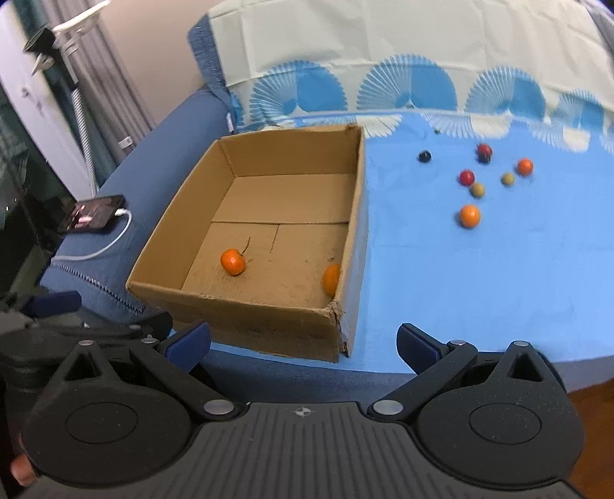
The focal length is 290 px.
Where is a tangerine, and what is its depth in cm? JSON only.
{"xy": [233, 262], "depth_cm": 41.2}
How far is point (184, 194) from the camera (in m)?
0.443
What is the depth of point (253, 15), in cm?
54.1
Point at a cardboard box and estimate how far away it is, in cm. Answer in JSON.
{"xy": [284, 191], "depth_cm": 53.2}
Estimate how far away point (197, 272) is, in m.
0.452
